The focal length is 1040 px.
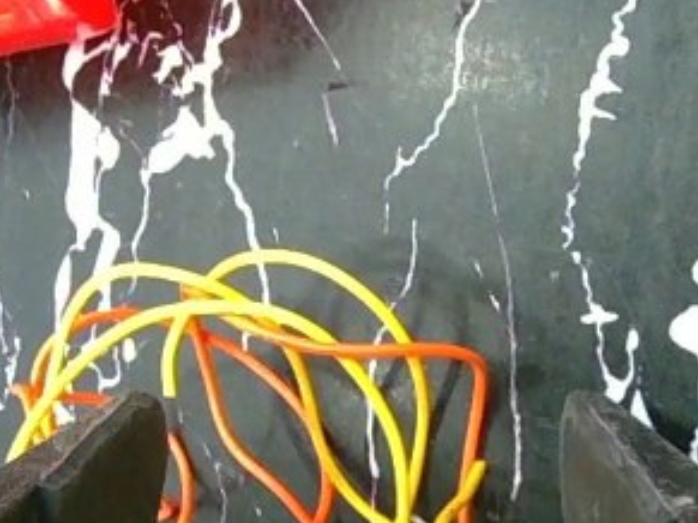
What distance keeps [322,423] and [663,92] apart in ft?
0.269

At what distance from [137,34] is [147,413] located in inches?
4.16

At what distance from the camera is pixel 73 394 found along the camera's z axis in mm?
230

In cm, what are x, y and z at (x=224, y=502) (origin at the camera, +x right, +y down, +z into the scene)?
(-2.4, 4.7, 20.1)

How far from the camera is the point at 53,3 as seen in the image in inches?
7.11

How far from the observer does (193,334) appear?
20.5 cm

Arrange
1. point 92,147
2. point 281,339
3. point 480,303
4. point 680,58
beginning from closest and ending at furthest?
point 680,58 → point 480,303 → point 281,339 → point 92,147

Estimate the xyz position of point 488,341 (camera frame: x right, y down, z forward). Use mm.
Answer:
(22, 13, 163)

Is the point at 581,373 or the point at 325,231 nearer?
the point at 581,373

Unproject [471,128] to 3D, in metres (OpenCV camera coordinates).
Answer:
(0.020, -0.021, 0.166)

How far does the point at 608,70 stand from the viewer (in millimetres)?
151

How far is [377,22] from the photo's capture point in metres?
0.179

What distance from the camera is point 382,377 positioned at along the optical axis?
0.176 m

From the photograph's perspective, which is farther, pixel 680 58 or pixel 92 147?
pixel 92 147

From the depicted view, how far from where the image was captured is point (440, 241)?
170 millimetres

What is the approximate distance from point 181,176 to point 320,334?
52 mm

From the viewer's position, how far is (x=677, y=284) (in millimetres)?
143

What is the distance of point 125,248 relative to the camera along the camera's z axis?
0.729 feet

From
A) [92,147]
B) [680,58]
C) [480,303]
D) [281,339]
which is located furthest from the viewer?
[92,147]

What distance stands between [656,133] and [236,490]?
104mm

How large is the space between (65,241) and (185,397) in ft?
0.169

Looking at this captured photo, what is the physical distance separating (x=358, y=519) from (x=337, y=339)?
31mm

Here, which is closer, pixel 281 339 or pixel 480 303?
pixel 480 303
